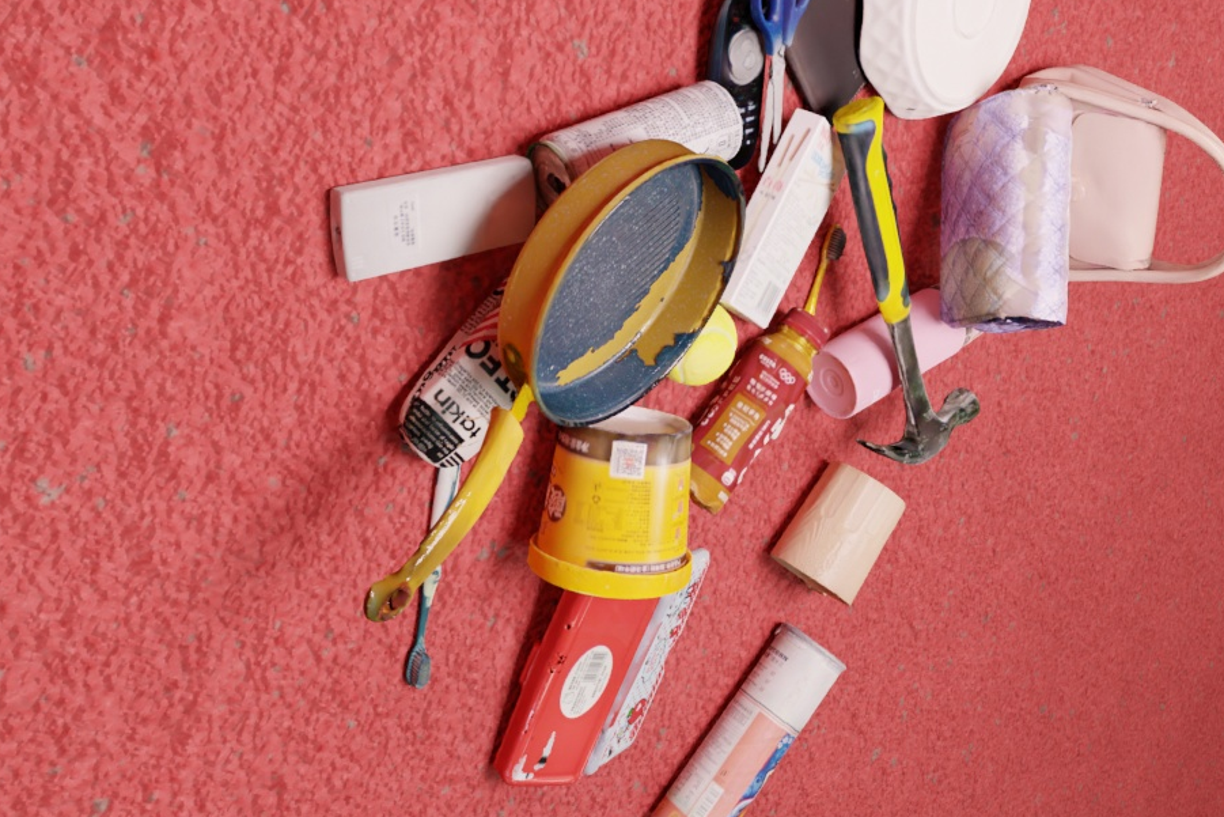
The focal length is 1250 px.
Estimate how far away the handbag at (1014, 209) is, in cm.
104.1
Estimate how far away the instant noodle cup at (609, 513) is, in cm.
89.1
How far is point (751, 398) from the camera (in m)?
0.968
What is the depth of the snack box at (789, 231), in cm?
95.6
